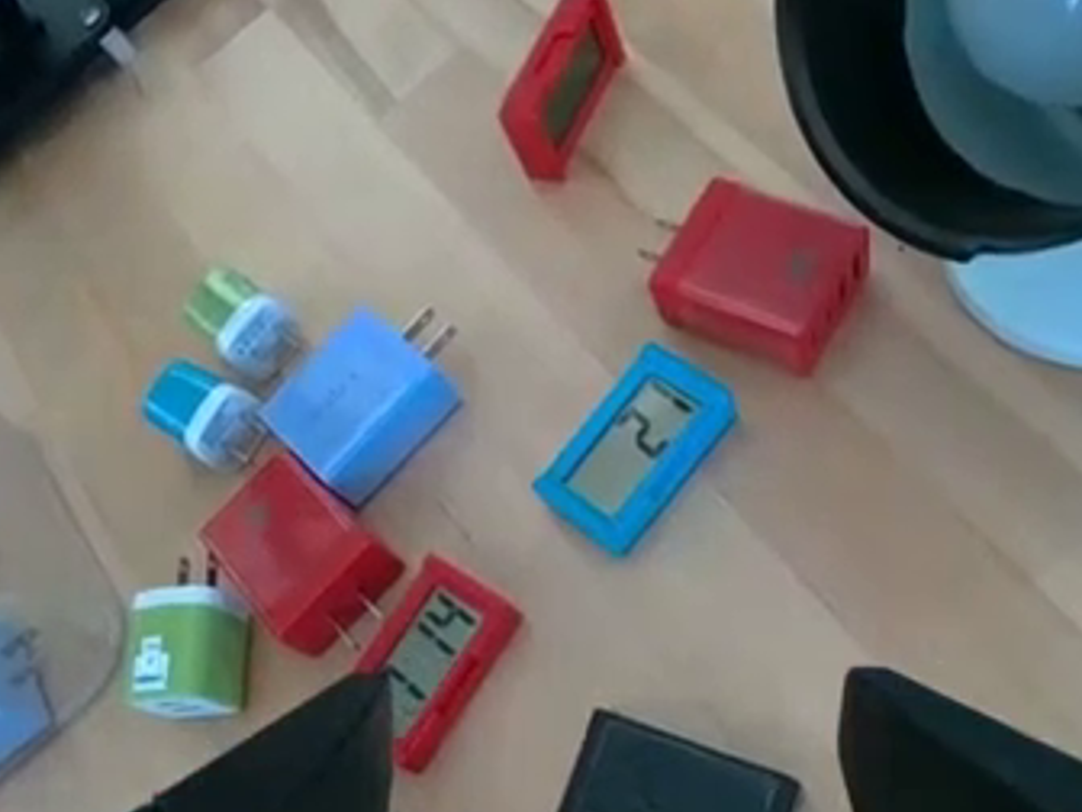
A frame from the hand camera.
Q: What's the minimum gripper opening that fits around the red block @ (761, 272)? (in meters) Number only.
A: 0.060
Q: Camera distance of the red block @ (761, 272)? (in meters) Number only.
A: 0.329
